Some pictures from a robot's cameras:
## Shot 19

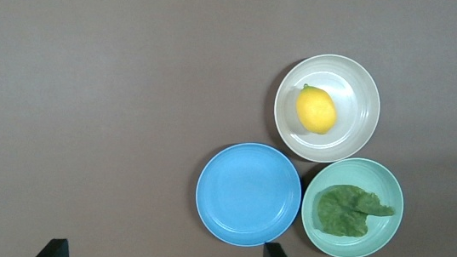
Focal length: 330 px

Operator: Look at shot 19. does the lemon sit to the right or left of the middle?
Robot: Right.
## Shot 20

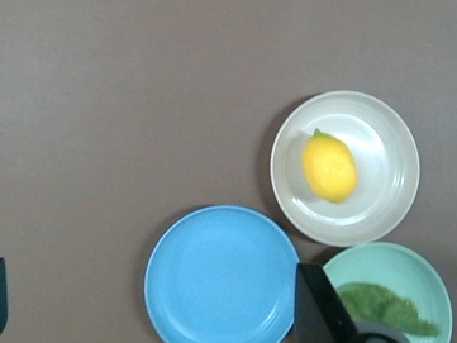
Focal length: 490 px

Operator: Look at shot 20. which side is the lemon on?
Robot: Right.
